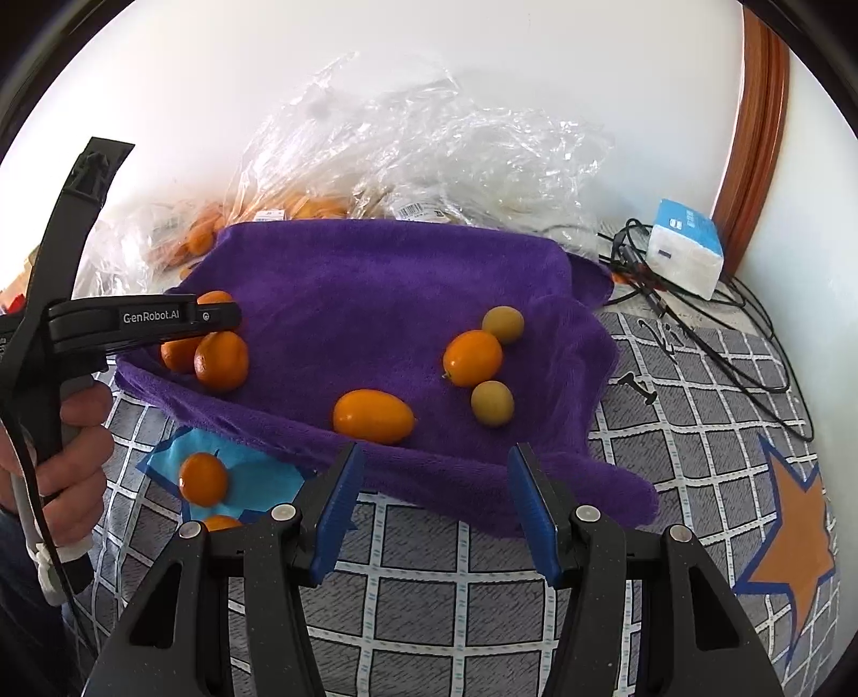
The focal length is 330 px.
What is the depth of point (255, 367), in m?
0.212
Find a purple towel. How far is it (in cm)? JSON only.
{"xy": [347, 306], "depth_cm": 25.0}
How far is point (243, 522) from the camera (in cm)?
14.9
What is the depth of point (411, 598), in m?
0.128
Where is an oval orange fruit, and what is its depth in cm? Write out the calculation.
Position in the image: (368, 415)
Endpoints: (334, 407), (413, 425)
Size in pixels = √((413 − 334)² + (425 − 407)²) = 81 px
True size ≈ 4.2 cm
Distance = focal length × true size / size in pixels = 330 × 4.2 / 81 = 17.1 cm
